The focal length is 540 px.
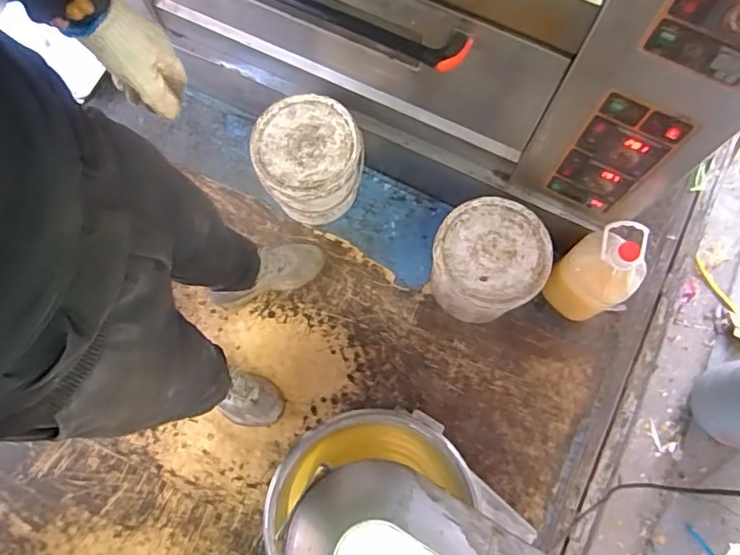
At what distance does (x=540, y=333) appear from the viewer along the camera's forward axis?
4.217ft

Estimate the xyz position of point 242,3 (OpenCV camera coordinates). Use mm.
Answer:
(-254, -549, 1072)

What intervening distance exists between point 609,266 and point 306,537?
78.2 centimetres

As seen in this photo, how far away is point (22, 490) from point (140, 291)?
2.946ft

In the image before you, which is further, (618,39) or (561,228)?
(561,228)

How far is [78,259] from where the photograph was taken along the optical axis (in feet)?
1.245

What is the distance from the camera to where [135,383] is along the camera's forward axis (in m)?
0.587

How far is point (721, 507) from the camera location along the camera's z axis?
72.04 inches

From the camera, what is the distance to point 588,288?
1102mm

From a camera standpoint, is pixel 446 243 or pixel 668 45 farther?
pixel 446 243

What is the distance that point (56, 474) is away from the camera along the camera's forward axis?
1.184m

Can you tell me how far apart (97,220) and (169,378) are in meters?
0.316

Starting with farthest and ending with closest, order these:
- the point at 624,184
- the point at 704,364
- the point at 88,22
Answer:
the point at 704,364, the point at 624,184, the point at 88,22

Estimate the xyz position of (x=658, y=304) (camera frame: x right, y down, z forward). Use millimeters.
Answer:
(737, 70, 1369)

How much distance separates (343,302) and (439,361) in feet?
0.882

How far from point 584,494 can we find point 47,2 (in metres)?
1.320

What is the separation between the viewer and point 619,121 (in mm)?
879

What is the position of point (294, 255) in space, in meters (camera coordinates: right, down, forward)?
(-0.181, -0.052, 1.277)

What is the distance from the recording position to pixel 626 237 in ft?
3.618

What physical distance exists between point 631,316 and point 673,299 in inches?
6.89

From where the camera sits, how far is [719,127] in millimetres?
789

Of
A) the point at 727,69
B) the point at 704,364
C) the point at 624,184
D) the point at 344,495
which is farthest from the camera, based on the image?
the point at 704,364

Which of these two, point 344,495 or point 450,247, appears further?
point 450,247
